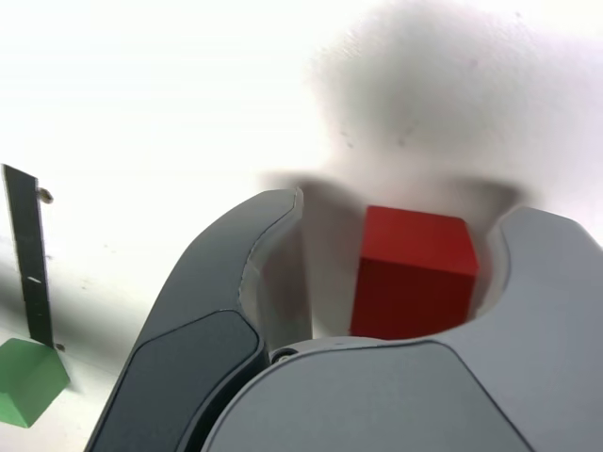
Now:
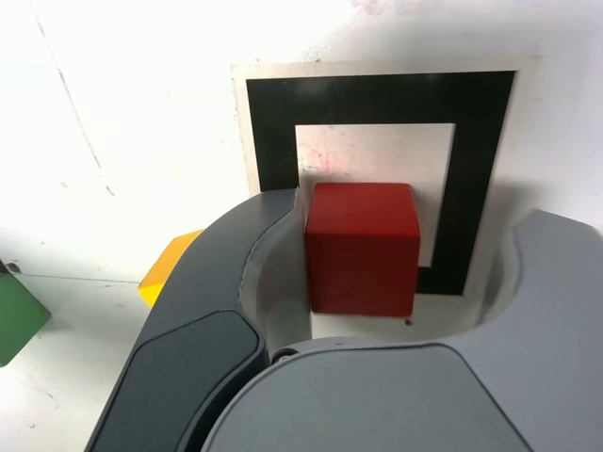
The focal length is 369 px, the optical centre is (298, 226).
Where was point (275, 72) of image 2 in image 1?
hidden
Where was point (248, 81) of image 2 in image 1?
hidden
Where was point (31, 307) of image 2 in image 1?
[59, 376]
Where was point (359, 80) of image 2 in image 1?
hidden
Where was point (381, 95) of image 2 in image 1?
hidden
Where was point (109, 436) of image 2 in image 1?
on the gripper
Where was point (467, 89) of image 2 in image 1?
hidden
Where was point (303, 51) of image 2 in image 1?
hidden
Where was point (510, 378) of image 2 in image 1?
on the gripper
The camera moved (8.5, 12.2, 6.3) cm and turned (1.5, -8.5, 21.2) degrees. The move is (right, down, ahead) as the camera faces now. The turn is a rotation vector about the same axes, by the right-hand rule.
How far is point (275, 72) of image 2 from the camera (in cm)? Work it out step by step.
Same point in image 1: hidden, so can't triangulate
Estimated depth ≈ 13.9 cm
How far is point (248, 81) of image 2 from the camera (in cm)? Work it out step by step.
Same point in image 1: hidden, so can't triangulate
Estimated depth ≈ 14.2 cm
